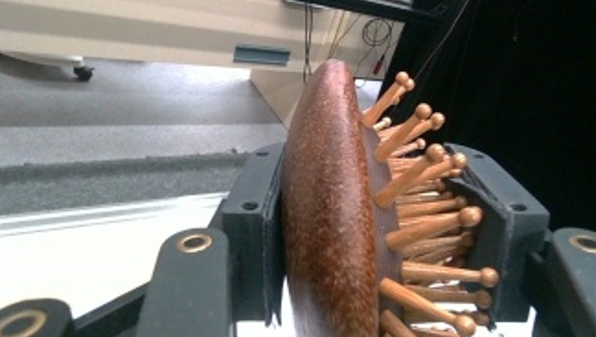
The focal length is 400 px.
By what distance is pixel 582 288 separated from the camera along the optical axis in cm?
5.9

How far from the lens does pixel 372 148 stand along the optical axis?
105 mm

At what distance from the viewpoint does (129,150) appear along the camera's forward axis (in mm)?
1413

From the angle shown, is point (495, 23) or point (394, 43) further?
point (394, 43)

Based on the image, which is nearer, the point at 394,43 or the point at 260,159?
the point at 260,159

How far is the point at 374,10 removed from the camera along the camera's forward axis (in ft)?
3.64

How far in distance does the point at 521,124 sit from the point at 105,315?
1.44m

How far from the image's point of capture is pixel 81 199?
118.9 centimetres

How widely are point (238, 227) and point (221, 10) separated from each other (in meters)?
1.30

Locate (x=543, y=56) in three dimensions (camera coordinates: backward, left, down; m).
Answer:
(-1.179, -0.769, -0.351)

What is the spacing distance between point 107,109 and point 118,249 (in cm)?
135.9

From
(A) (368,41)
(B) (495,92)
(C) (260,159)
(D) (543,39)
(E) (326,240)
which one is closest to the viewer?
(E) (326,240)

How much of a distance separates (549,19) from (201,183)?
1.23 m

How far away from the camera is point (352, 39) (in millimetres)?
1539

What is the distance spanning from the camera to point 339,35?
4.914ft

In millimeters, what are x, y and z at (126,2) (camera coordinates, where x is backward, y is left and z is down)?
(-1143, 484, -469)

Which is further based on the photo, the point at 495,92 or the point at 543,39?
the point at 495,92

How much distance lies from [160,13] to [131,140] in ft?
1.56

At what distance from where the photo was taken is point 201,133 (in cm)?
159.7

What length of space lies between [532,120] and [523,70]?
0.17 m

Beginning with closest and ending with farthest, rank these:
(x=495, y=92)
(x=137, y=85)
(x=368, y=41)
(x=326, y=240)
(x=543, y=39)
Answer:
(x=326, y=240) < (x=543, y=39) < (x=495, y=92) < (x=368, y=41) < (x=137, y=85)

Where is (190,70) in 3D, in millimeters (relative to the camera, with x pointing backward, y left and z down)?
(-1983, 524, -480)

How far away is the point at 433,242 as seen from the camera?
0.09m
